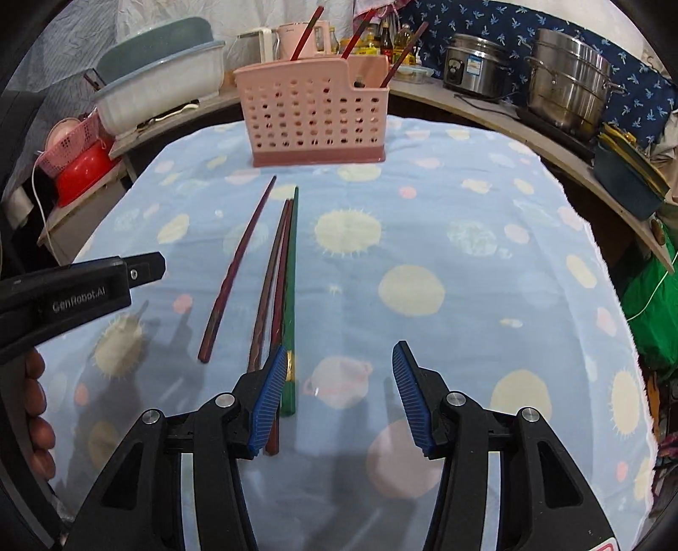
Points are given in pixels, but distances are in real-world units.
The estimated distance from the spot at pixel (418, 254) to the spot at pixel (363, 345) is 9.6 centimetres.
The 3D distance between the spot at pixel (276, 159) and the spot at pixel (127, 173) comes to 52.3 centimetres.
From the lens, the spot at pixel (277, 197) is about 28.1 centimetres away.
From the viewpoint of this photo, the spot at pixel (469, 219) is 24.5 centimetres away.
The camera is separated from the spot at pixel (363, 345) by 17.1 centimetres.
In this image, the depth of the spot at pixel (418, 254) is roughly 21.9 centimetres.
